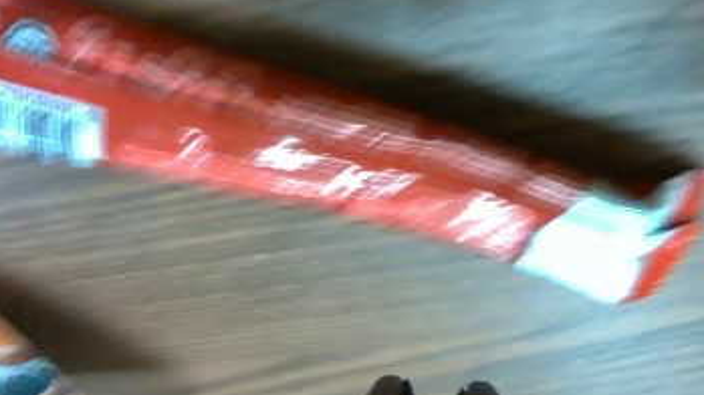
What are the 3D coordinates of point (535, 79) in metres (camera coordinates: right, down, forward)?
(0.033, -0.021, 0.113)

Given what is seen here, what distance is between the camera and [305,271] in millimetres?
164

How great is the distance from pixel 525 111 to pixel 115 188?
88mm

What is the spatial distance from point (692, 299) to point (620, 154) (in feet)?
0.192

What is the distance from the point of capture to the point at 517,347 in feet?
0.597

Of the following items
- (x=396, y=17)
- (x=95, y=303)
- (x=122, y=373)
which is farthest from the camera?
(x=122, y=373)

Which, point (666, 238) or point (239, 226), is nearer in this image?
point (666, 238)

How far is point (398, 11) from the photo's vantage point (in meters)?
0.106

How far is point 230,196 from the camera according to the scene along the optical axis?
14.6 centimetres

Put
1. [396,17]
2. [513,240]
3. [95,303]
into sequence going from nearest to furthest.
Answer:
[396,17] → [513,240] → [95,303]

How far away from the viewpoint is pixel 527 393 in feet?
0.663

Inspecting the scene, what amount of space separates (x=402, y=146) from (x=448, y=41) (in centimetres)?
2.0

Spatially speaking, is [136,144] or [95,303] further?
[95,303]

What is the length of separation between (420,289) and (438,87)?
0.064 m

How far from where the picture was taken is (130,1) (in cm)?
11.2

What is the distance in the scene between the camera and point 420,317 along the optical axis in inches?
6.88

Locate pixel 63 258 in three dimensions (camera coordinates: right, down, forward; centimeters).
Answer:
(-6.9, 1.5, 17.0)

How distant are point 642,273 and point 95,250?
12.6cm

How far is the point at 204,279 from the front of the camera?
0.171 metres

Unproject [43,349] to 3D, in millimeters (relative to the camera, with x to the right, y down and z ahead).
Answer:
(-89, 44, 206)

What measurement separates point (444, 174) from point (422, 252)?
0.039 metres

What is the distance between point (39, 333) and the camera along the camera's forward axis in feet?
0.653
